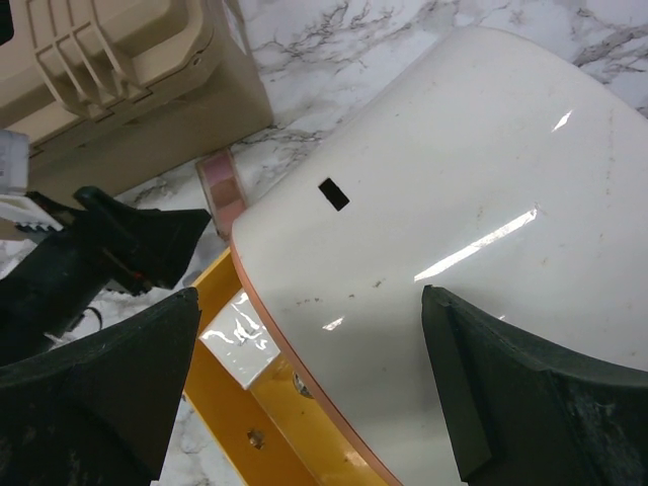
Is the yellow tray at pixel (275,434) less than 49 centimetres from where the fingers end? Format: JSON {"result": true}
